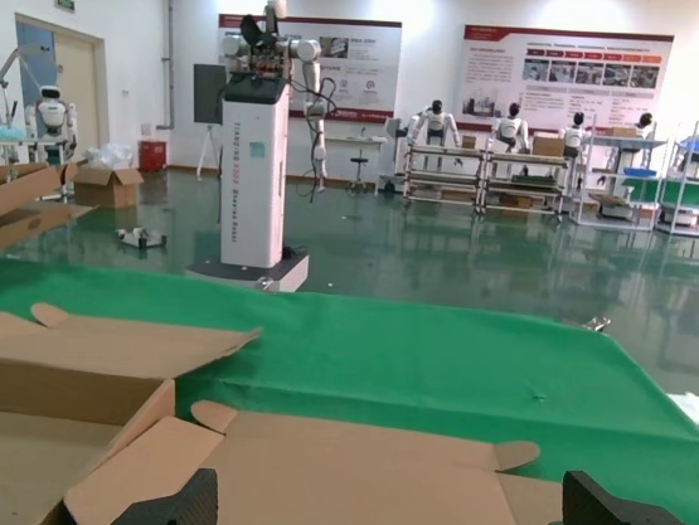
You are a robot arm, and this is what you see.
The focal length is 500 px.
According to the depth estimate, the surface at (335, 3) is 636 centimeters from the camera.
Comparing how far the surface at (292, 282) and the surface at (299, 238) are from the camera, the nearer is the surface at (292, 282).
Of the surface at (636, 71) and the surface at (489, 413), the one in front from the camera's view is the surface at (489, 413).
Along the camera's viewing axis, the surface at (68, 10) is 555 centimeters out.
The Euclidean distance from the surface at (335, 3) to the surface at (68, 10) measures 311 centimeters.
